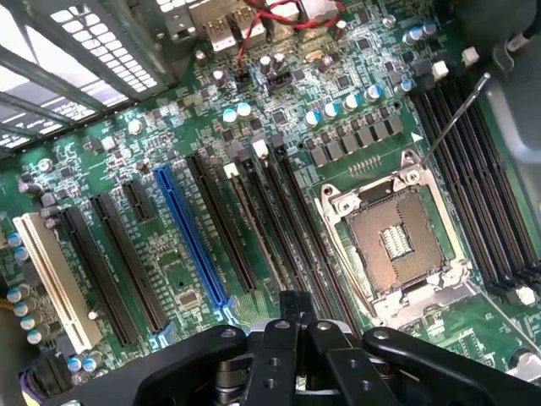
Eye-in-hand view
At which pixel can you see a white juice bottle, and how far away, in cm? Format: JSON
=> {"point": null, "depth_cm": null}
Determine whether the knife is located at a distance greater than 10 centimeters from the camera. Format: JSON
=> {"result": null}
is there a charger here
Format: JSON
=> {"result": false}
